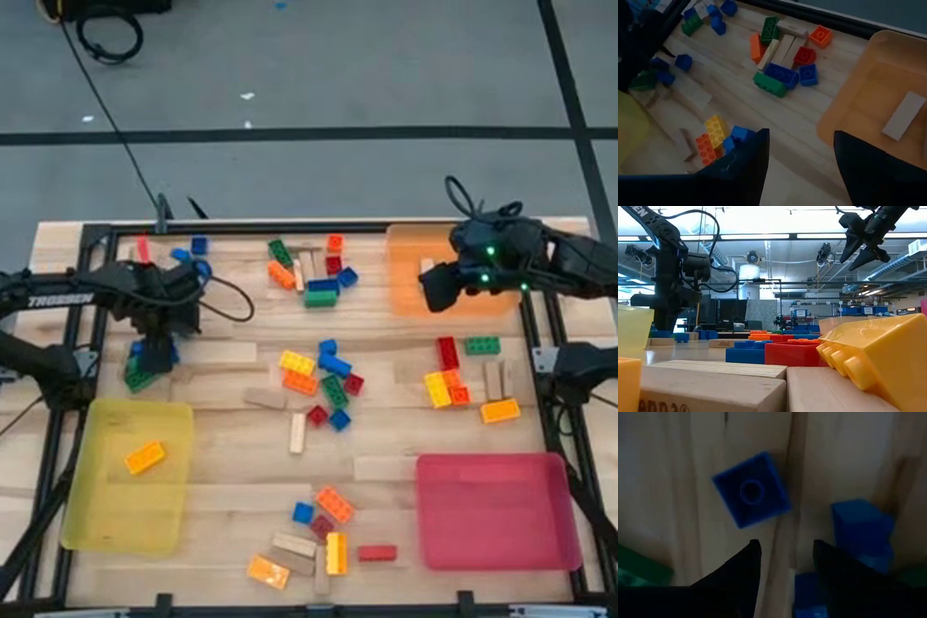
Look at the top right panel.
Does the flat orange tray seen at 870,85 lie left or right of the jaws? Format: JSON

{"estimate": "right"}

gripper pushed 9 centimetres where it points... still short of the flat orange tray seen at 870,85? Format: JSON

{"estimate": true}

